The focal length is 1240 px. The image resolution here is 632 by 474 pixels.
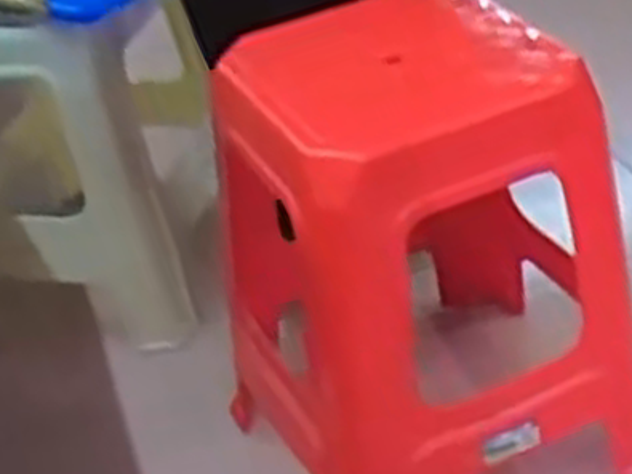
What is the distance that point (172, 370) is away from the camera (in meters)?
1.53

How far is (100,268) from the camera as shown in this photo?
5.521 feet

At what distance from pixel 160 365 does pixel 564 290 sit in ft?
1.68

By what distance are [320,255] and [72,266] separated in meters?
0.64

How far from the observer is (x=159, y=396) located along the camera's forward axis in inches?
58.89

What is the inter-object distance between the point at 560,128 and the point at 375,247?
195 mm

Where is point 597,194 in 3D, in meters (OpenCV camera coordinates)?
(0.266, -0.040, 1.160)

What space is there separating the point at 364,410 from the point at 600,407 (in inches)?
9.78

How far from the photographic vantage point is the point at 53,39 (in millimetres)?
1445

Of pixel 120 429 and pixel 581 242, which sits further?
pixel 120 429

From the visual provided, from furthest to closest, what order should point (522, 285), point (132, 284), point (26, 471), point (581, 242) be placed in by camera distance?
point (132, 284), point (522, 285), point (26, 471), point (581, 242)

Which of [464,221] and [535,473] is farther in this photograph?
[464,221]

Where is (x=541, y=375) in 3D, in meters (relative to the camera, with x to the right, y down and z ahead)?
(0.225, 0.138, 1.226)

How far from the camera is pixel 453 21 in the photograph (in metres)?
1.21

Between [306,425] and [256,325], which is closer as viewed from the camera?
[306,425]

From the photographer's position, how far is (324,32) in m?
1.22

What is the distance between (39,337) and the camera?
1742 mm

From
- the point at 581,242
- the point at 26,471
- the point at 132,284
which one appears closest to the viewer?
the point at 581,242

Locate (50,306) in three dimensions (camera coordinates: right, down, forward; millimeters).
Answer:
(-356, 94, 1709)

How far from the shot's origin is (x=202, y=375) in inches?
60.34

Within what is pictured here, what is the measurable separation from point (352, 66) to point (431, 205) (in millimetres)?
188

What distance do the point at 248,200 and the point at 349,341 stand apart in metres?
0.20

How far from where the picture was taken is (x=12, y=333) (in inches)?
67.80
